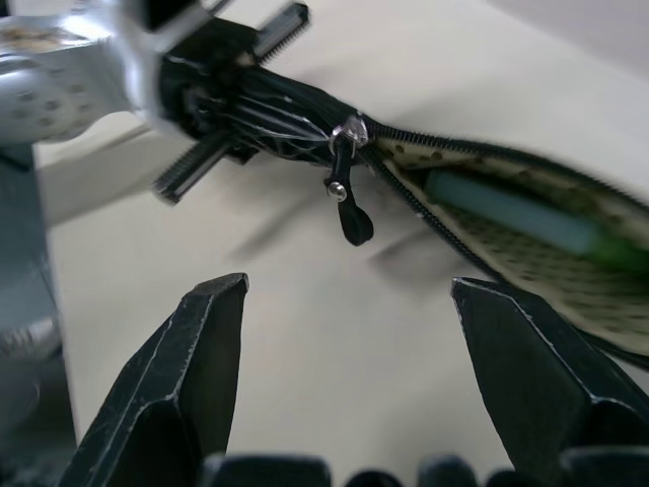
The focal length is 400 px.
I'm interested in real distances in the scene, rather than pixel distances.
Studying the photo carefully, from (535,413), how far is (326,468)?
40 millimetres

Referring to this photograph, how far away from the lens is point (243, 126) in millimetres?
183

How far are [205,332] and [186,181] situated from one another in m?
0.125

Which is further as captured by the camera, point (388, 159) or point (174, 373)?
point (388, 159)

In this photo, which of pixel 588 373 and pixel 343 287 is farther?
pixel 343 287

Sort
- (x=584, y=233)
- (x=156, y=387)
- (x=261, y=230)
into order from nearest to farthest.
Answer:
(x=156, y=387) < (x=584, y=233) < (x=261, y=230)

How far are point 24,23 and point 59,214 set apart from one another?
0.350 ft

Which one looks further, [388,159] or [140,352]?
[388,159]

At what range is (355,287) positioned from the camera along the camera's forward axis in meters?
0.194

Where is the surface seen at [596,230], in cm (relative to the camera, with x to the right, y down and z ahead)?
(11.1, -0.5, 15.8)

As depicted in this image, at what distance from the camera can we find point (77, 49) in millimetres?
203

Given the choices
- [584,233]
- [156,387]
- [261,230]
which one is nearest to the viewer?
[156,387]

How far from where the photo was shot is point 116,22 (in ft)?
0.624

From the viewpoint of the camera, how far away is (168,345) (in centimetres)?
6.6

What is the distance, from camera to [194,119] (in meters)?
0.191

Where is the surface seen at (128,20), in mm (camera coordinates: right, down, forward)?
(-90, -105, 187)

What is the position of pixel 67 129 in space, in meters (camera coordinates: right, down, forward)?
(-0.150, -0.068, 0.236)

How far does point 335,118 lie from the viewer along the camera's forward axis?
0.526ft

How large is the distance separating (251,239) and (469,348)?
5.66 inches

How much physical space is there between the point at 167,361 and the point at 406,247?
15.6 centimetres

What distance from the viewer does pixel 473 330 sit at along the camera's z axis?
0.307 feet

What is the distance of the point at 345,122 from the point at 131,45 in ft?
0.372

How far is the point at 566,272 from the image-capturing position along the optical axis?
165mm
